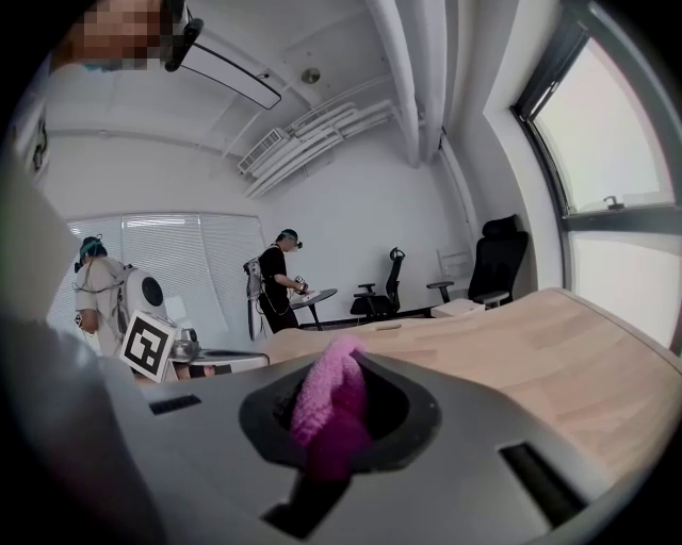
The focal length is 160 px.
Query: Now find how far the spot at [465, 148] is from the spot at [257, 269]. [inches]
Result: 89.5 in.
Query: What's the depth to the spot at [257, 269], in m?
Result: 1.323 m.
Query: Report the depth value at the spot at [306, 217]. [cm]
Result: 249.9 cm.
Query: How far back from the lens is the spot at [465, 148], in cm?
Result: 109.7 cm.
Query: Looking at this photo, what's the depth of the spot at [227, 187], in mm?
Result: 2106 mm.
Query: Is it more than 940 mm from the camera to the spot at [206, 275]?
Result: Yes.
